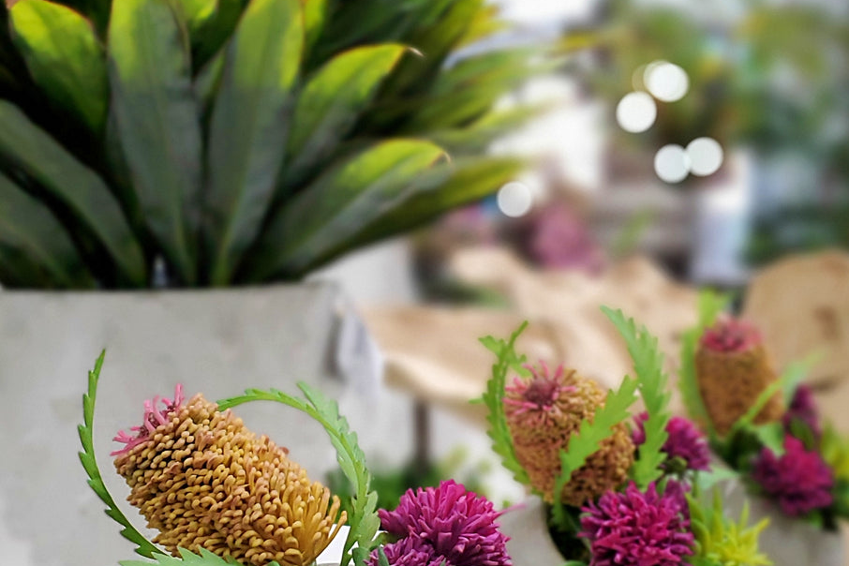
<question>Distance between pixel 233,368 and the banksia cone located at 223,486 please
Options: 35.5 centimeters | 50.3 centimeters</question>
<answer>35.5 centimeters</answer>
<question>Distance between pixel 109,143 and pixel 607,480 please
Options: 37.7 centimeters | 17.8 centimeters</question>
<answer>37.7 centimeters</answer>
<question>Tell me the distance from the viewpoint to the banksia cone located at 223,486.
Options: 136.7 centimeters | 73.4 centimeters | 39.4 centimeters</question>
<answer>73.4 centimeters</answer>
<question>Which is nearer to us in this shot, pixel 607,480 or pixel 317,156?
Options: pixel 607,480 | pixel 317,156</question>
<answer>pixel 607,480</answer>
